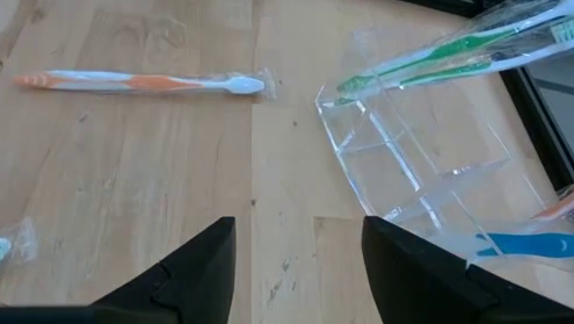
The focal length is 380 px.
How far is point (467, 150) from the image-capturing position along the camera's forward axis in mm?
368

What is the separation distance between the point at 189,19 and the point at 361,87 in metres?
0.170

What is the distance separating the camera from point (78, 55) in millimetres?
283

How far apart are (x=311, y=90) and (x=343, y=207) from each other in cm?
11.7

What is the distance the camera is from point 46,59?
27.1 centimetres

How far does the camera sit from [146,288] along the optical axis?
0.062m

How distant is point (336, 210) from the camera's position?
28.3 centimetres

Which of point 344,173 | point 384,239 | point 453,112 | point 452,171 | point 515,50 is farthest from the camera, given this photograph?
point 453,112

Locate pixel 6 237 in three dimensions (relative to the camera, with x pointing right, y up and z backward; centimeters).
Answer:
(-16.0, -4.3, -20.0)

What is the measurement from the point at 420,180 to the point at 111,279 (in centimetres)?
25.1

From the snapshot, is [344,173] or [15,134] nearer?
[15,134]

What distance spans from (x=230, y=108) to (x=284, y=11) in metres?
0.154

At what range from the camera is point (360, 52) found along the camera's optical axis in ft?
1.297

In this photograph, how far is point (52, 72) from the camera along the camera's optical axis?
0.261 metres

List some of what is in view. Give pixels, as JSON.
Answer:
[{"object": "clear plastic cup", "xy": [413, 165]}]

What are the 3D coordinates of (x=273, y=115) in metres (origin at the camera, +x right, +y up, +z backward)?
(-0.012, 0.039, -0.313)

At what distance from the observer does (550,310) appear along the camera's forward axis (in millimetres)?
59
